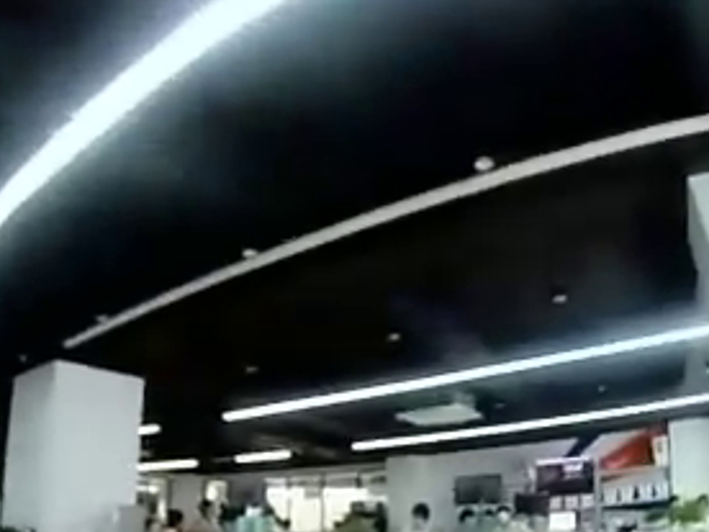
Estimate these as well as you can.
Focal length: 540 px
[request] Distance, the surface at column 1, row 278 to the surface at column 566, row 145? Report lengths in feet. Digits only.
[reply] 13.2
[request] Distance, the surface at column 386, row 39 to the surface at column 566, row 6? Report lengths in feet. Digits only.
[reply] 2.8
[request] Distance, the surface at column 443, row 8 to the surface at column 350, row 181? Report lengths in feet. Digits only.
[reply] 4.0
[request] Please tell me the depth of the surface at column 1, row 278 as seen from the camera. Report lengths in feet. Digits only.
[reply] 11.8
[request] depth check: the surface at column 566, row 6 vs the surface at column 350, row 181, which is farther
[reply] surface at column 350, row 181
[request] Compare the depth of the surface at column 566, row 145 and the surface at column 443, row 8. Which is farther?
[reply] surface at column 566, row 145
[request] Depth estimate for the surface at column 386, row 39, please. Report lengths in feet. Digits only.
[reply] 7.8
